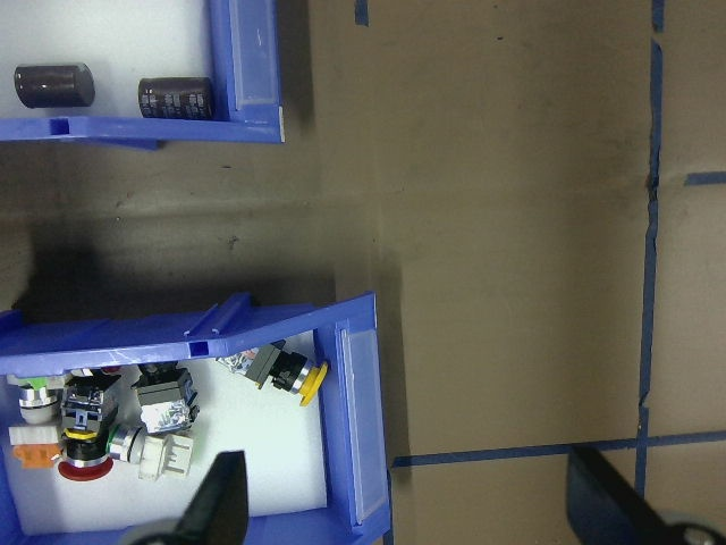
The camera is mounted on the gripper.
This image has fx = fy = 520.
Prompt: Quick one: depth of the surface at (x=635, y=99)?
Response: The photo places the surface at (x=635, y=99) at a depth of 42.8 cm.

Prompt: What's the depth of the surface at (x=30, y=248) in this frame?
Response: The surface at (x=30, y=248) sits 42.7 cm from the camera.

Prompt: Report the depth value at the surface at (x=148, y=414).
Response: From the viewpoint of this photo, the surface at (x=148, y=414) is 39.2 cm away.

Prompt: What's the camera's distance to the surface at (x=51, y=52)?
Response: From the lens, the surface at (x=51, y=52) is about 37.9 cm away.

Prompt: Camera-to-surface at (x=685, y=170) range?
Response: The range from the camera to the surface at (x=685, y=170) is 43.9 cm.

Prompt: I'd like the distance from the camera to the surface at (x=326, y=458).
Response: The surface at (x=326, y=458) sits 44.5 cm from the camera.

